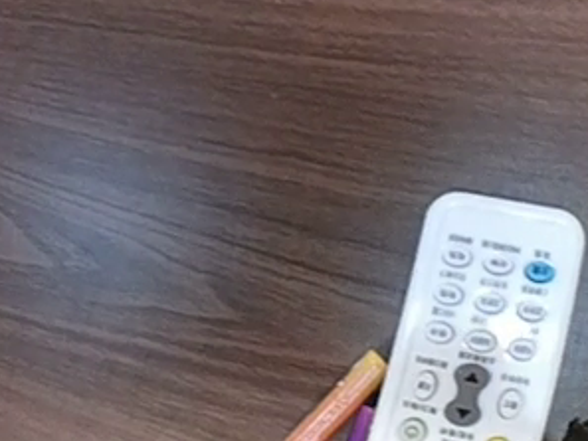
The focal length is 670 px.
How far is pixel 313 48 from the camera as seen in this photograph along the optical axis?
0.813ft

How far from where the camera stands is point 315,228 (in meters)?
0.232

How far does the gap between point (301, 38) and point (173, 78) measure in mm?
54

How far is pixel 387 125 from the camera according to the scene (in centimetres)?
23.3

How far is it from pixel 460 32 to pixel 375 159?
5.7 cm

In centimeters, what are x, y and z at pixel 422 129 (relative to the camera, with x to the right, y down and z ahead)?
(4.5, -3.1, 23.0)

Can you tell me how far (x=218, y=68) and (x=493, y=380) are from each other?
155 mm

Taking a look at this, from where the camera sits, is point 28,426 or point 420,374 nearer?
point 420,374

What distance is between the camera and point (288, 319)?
22.8cm

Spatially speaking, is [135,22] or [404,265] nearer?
[404,265]

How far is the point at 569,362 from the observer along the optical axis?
0.200 metres

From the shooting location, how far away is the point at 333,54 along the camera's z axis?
0.803ft

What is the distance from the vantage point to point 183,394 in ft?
0.760

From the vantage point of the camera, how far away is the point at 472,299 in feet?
0.630

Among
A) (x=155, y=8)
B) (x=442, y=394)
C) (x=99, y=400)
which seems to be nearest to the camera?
(x=442, y=394)

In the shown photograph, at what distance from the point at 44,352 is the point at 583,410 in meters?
0.196

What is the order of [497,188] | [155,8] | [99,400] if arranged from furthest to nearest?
[155,8], [99,400], [497,188]

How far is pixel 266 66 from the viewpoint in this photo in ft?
0.823

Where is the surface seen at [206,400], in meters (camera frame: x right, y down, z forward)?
(-0.030, 0.063, 0.229)

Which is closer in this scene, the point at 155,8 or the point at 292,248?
the point at 292,248

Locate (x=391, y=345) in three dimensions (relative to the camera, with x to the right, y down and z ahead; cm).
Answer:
(3.2, 4.1, 21.7)

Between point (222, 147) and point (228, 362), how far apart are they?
7.9cm

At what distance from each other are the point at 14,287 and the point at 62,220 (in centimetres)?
3.5
